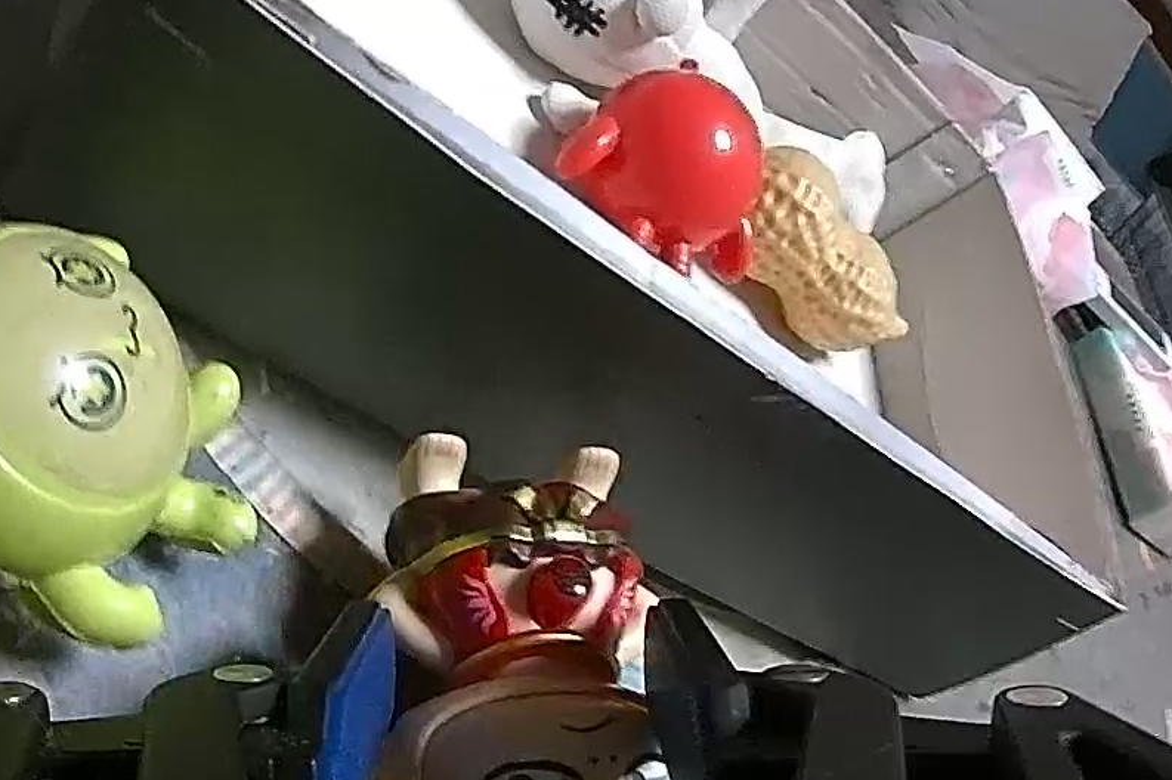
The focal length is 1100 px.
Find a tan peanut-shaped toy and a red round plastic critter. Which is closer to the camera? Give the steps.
Tan peanut-shaped toy: pixel (826, 274), depth ≈ 31.8 cm
Red round plastic critter: pixel (671, 163), depth ≈ 26.9 cm
Depths: 26.9 < 31.8
Closer: red round plastic critter
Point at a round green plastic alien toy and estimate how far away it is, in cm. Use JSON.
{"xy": [28, 414], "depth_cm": 12.1}
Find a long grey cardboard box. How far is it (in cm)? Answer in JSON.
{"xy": [368, 244], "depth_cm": 17.4}
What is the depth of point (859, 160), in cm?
36.0
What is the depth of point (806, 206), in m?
0.309
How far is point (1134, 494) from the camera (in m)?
0.523
